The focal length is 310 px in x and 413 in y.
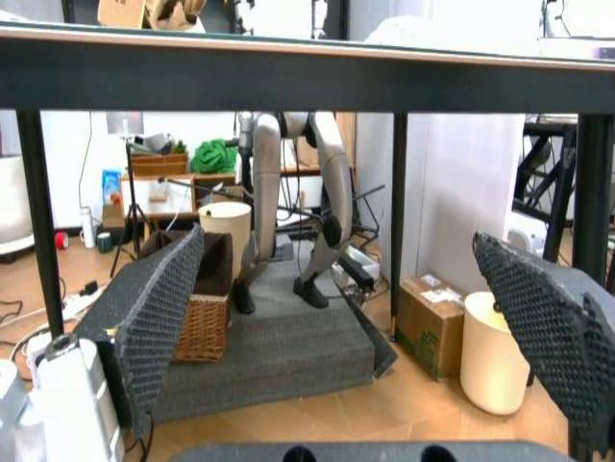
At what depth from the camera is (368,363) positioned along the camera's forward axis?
112.8 cm

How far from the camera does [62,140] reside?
7.457ft

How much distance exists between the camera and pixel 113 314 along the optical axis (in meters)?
0.07

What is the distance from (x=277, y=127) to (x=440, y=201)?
2.430ft

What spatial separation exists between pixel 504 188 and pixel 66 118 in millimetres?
2764

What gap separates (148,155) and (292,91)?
7.163ft

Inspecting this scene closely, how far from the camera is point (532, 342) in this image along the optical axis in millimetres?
102

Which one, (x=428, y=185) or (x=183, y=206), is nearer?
(x=428, y=185)

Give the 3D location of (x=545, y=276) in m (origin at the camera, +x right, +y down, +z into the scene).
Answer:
(0.071, 0.010, 0.091)

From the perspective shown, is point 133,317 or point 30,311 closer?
point 133,317

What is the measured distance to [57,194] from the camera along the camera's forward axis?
2317mm

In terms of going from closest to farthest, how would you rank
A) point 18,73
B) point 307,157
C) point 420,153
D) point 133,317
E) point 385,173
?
point 133,317, point 18,73, point 420,153, point 385,173, point 307,157

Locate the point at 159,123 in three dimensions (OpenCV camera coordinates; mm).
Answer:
(-1133, -639, 2420)

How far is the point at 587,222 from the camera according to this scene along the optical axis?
1.775ft

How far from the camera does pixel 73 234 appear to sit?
2.40 meters

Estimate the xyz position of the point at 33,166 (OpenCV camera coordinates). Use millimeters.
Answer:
(-733, -134, 828)

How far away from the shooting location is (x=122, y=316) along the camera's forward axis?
0.07 meters

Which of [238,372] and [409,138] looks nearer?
[238,372]

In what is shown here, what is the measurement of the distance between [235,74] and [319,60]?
3.11 inches

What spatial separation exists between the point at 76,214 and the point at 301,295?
79.28 inches

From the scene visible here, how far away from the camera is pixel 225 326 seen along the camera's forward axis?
41.80 inches

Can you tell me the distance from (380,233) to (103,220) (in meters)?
1.97

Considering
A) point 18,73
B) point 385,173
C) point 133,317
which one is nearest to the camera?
point 133,317
